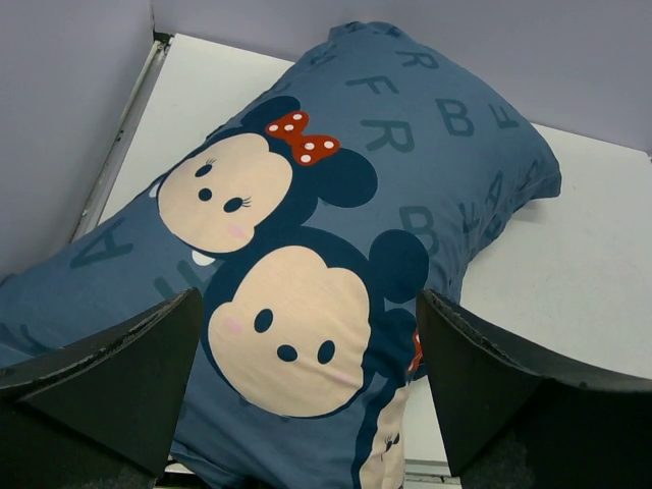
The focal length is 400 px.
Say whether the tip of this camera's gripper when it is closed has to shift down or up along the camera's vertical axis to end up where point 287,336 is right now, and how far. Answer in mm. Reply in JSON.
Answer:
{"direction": "down", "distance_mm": 53}

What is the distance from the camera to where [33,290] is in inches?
13.33

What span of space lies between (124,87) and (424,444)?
70.6cm

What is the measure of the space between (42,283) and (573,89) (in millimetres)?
972

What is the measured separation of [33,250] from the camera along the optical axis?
1.527ft

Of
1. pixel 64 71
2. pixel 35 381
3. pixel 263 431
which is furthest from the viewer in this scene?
pixel 64 71

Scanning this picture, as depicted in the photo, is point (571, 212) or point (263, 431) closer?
point (263, 431)

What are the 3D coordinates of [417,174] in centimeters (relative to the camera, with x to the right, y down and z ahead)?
(9.6, -7.6, 41.2)

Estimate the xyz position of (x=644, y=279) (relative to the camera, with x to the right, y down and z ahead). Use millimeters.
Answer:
(594, 57, 734)

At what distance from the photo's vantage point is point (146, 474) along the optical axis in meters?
0.102

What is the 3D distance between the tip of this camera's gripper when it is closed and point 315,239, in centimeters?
20.5

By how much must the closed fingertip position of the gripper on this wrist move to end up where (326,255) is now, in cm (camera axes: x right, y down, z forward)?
(0.7, -1.2, 20.1)

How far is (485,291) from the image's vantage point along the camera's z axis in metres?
0.637

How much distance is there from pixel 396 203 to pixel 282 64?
1.732ft

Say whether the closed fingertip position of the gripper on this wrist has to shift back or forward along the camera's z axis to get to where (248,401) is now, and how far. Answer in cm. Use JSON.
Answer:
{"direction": "forward", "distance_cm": 16.9}

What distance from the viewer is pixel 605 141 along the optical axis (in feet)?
3.066

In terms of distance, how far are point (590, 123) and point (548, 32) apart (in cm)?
28.4

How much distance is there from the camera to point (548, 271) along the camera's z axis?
68.8 cm

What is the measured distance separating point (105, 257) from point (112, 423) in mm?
296

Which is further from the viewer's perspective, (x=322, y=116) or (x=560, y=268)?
(x=560, y=268)

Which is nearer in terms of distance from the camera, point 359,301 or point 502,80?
point 359,301

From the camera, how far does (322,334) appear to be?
33.1 centimetres

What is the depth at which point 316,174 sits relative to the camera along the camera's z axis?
0.378 m

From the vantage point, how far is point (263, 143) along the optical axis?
1.296ft

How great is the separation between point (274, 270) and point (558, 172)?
1.791 ft

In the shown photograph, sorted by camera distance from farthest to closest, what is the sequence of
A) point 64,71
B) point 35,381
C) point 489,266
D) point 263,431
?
point 489,266 > point 64,71 > point 263,431 > point 35,381

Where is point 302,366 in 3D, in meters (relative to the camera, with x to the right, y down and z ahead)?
(-0.018, 0.094, 0.323)
